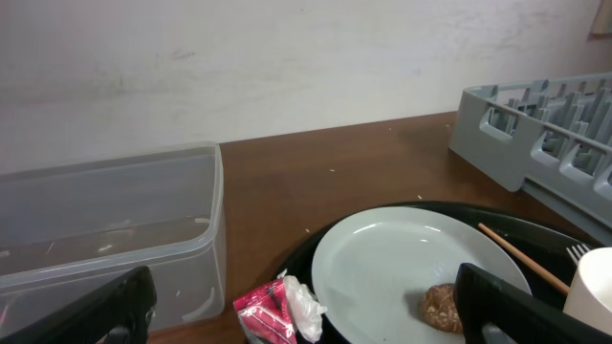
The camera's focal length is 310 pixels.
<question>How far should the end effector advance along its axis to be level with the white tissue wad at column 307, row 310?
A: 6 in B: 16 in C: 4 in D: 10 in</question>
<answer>C</answer>
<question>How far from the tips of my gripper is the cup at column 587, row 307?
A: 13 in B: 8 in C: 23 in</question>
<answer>B</answer>
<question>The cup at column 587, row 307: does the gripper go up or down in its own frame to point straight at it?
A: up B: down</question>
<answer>B</answer>
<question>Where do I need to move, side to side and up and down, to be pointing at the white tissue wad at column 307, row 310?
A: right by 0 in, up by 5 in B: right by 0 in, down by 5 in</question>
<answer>B</answer>
